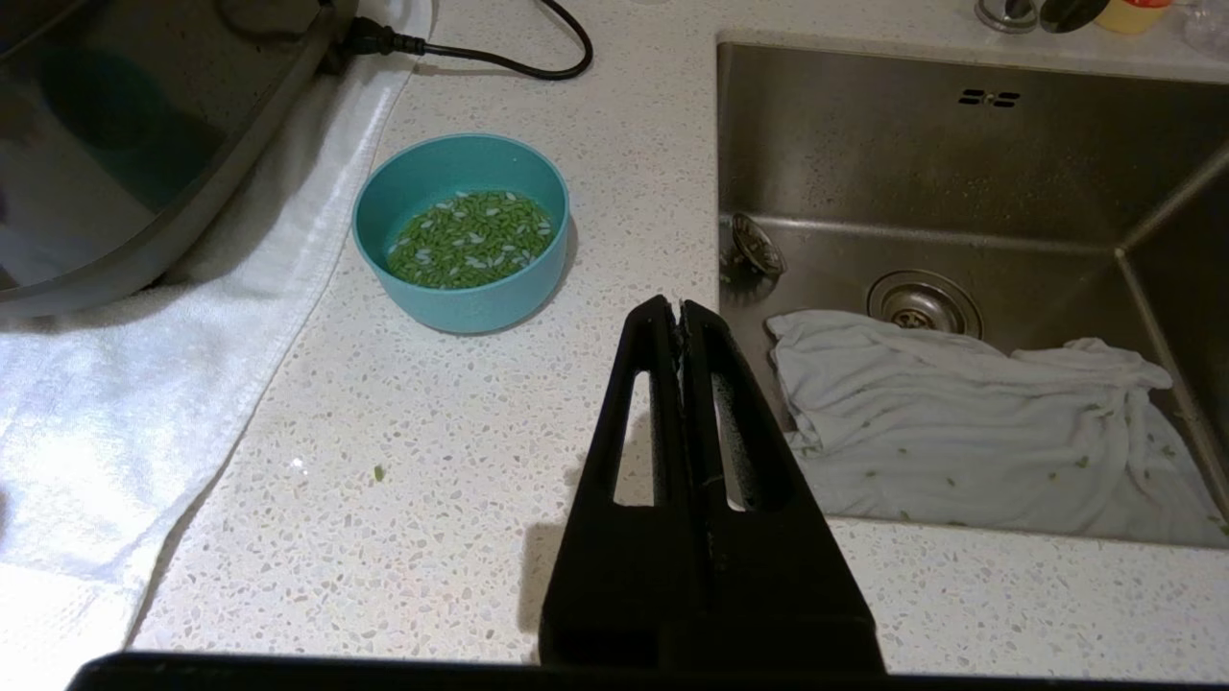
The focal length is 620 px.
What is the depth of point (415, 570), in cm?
28.8
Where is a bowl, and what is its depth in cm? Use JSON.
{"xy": [461, 233], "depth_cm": 36.3}
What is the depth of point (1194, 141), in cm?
54.1
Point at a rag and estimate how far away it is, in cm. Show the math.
Pixel: (978, 431)
Edge pixels: (788, 409), (1183, 442)
Apparent span = √((1183 - 788)² + (442 - 409)²) = 396 px
Actual span ≈ 36.6 cm
Depth = focal length × actual span / apparent span = 620 × 36.6 / 396 = 57.3 cm
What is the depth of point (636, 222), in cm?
39.3
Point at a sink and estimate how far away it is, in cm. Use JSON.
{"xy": [969, 173], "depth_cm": 58.9}
